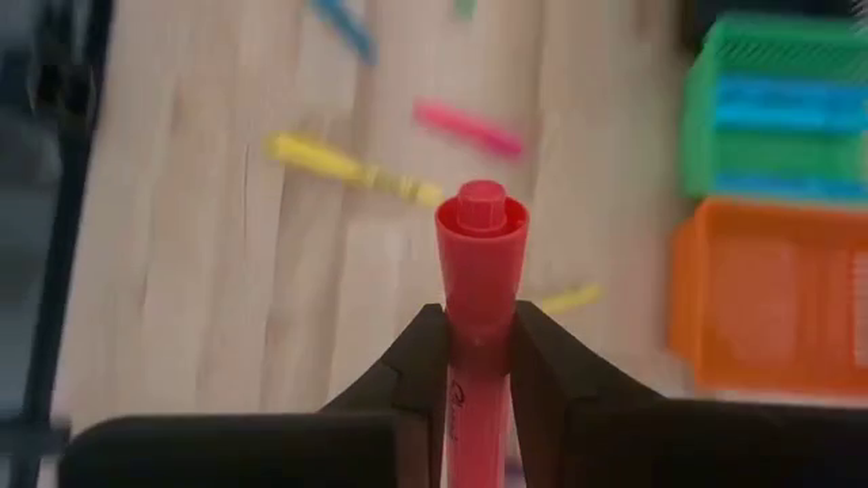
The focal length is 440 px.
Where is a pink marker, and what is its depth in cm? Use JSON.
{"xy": [436, 114], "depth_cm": 33.2}
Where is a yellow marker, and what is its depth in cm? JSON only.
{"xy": [303, 153], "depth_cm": 32.0}
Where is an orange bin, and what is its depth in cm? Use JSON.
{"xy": [769, 277], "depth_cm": 31.5}
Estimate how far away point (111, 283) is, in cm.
32.0
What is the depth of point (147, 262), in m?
0.32
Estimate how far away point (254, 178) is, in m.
0.33
